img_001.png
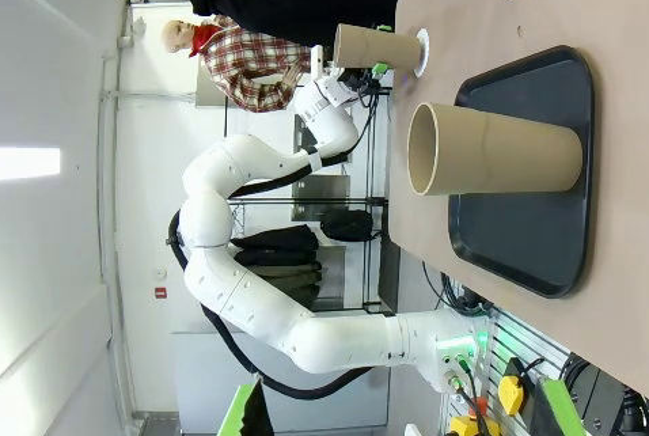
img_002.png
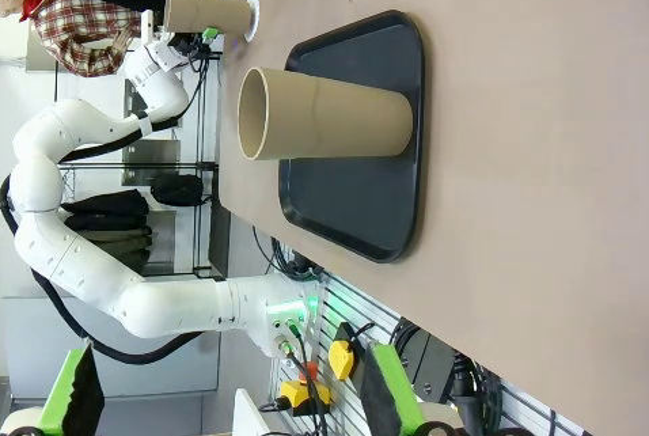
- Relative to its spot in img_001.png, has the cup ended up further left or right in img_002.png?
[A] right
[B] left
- [B] left
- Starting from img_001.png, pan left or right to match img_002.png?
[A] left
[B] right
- [B] right
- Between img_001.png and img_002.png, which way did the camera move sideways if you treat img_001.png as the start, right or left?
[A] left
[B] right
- [B] right
